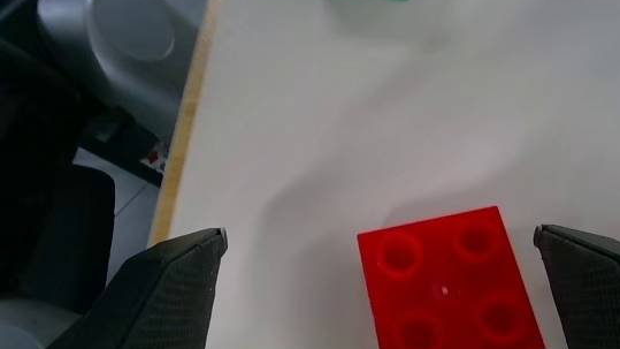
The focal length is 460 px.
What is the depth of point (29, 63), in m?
0.280
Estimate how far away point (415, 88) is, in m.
0.138
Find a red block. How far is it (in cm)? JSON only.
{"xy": [451, 308], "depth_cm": 9.1}
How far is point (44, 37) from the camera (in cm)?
30.4
